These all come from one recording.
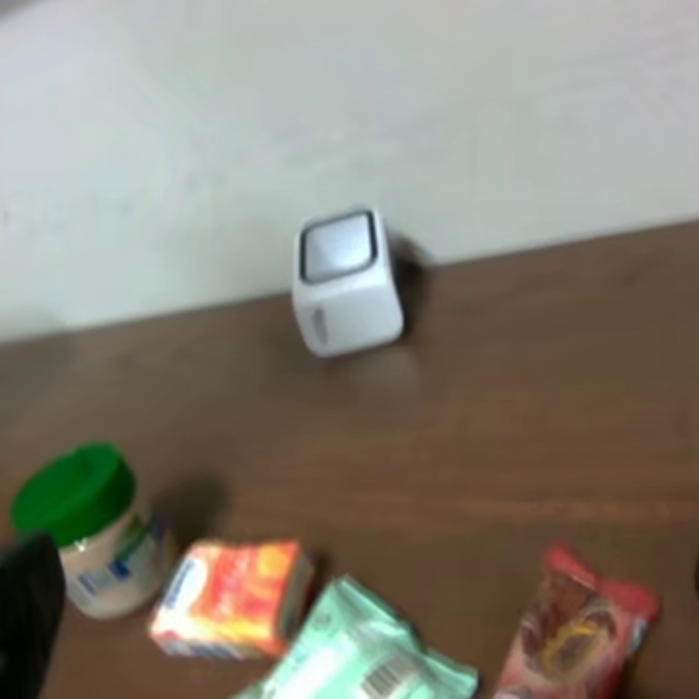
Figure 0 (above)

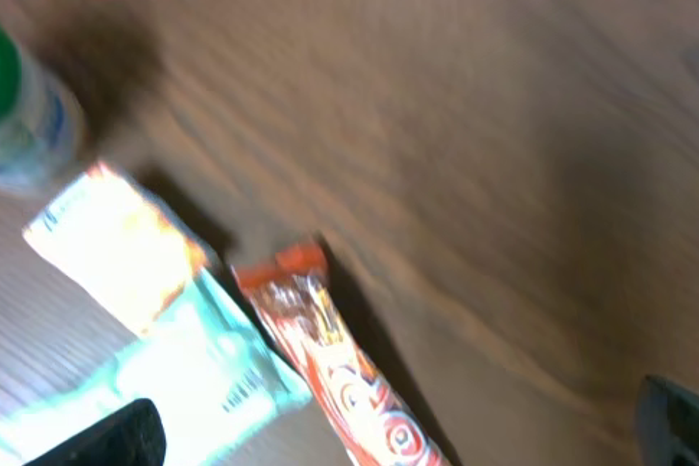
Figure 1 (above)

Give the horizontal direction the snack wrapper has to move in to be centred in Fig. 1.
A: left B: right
B
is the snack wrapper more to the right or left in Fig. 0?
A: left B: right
A
